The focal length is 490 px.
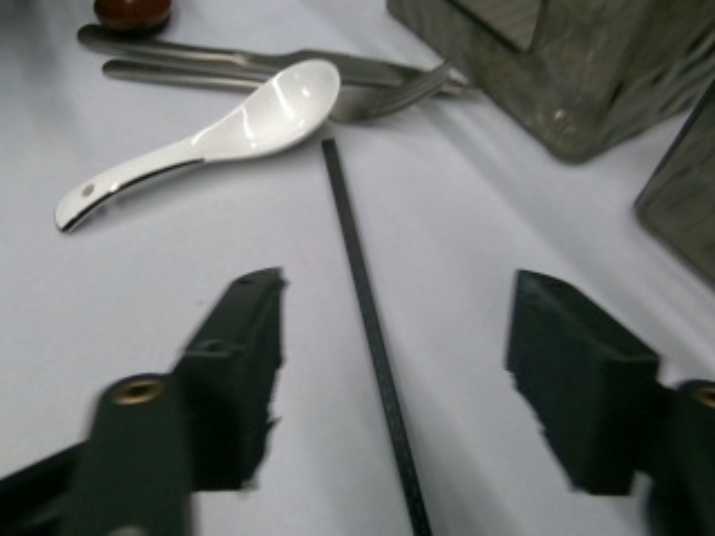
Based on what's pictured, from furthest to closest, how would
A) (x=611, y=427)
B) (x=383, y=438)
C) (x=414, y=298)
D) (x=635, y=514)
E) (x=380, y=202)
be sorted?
(x=380, y=202), (x=414, y=298), (x=383, y=438), (x=635, y=514), (x=611, y=427)

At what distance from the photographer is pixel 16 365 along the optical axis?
6.74 inches

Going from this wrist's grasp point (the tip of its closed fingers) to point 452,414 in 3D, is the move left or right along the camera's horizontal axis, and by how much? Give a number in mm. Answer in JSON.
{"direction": "right", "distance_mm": 22}

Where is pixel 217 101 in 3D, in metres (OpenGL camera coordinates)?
(-0.070, 0.083, -0.240)

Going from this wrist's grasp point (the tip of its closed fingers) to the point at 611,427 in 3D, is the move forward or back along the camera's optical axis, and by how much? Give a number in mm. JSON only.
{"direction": "back", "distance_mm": 41}

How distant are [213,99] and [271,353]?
193 mm

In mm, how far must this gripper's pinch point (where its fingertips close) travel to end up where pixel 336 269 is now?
71

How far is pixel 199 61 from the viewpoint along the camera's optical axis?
25.2 centimetres

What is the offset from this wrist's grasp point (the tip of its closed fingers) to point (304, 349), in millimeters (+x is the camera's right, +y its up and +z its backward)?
(-25, -21, -53)

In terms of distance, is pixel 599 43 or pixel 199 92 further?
pixel 199 92

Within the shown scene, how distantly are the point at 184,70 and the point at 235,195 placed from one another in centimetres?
9.4

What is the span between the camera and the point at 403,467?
0.142m

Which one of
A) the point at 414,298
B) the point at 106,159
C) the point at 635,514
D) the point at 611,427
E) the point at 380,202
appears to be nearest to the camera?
the point at 611,427

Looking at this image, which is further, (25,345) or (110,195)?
(110,195)

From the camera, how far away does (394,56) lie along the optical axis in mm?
246

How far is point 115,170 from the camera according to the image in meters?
0.202

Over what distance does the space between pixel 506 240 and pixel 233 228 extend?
10.7 cm

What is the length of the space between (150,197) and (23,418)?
98mm

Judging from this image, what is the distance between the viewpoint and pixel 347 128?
0.221 m

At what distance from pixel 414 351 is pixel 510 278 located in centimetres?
4.4

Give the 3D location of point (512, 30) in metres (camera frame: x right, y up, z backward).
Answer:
(0.060, 0.092, -0.187)

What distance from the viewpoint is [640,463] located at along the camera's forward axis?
0.073 metres

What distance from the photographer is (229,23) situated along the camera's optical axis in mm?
278

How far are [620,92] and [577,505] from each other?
13.6 cm

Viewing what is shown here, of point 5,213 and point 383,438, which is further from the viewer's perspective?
point 5,213

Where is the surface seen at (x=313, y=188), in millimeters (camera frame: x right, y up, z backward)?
(-18, 33, -204)

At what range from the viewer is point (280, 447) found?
14.9 centimetres
